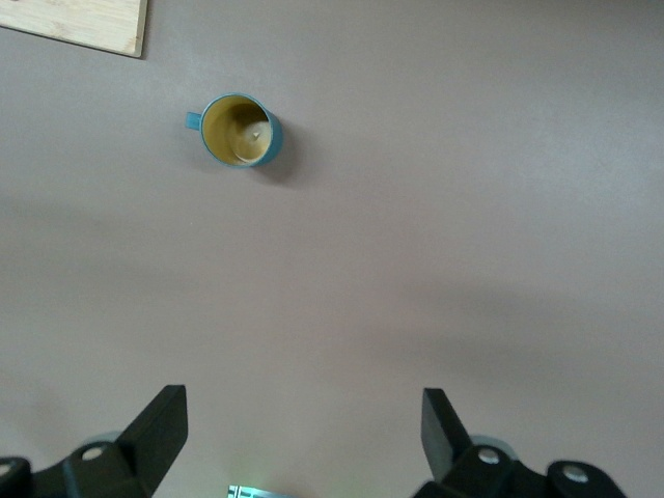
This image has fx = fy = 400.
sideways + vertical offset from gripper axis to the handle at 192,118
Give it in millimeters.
Left by 154 millimeters / up by 179 millimeters.
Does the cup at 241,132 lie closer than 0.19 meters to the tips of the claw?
No.
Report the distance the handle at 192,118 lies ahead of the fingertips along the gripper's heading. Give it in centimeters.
33.4 centimeters.
